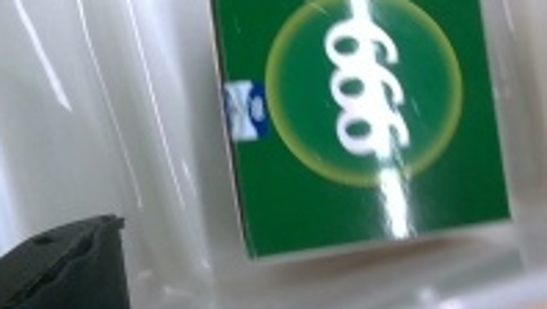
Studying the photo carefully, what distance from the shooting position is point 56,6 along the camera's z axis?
0.807 feet

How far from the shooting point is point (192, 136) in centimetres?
24.3

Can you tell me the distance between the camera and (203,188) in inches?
9.49

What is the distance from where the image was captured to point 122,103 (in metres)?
0.244

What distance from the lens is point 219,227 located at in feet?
0.784

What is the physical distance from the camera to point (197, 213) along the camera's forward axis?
24.0cm

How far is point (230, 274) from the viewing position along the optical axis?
0.239m

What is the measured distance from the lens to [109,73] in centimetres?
24.5

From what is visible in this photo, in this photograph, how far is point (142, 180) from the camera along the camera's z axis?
0.789ft
